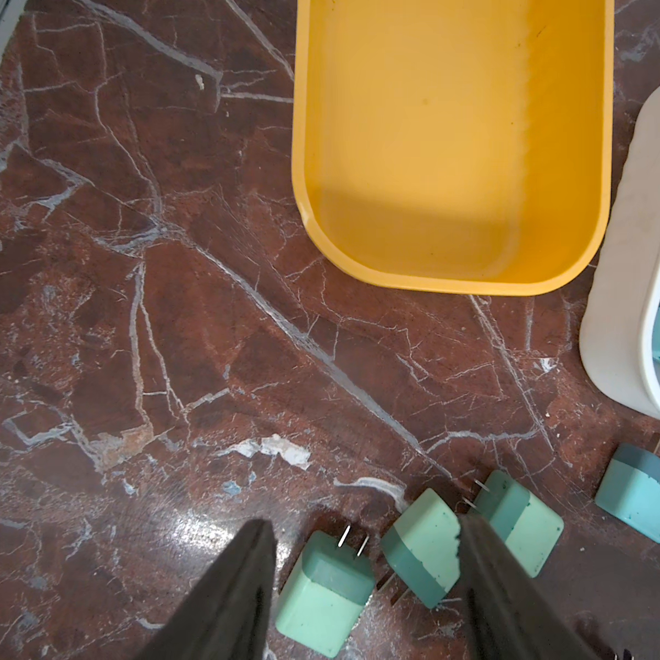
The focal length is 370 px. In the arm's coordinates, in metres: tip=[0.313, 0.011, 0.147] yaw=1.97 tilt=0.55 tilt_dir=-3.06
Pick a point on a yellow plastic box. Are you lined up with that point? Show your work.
Yellow plastic box: at (453, 99)
Where the gripper would land: (324, 427)
Gap right in the image ≈ 0.084 m
Gap up in the image ≈ 0.200 m
Image right, in the arm's axes = (cos(yaw), sin(yaw)) = (cos(1.97), sin(1.97)) = (-0.389, 0.921)
Image up, in the arm's axes = (-sin(yaw), cos(yaw)) = (-0.921, -0.389)
Move = gap right × image right + gap up × image up = 0.084 × (-0.389, 0.921) + 0.200 × (-0.921, -0.389) = (-0.217, 0.000) m
Target = tip + move = (0.313, 0.011) + (-0.217, 0.000) = (0.096, 0.011) m
Length of the move = √((-0.217)² + 0.000²) = 0.217 m
Lined up (within 0.02 m)? 0.217 ≥ 0.02, so no
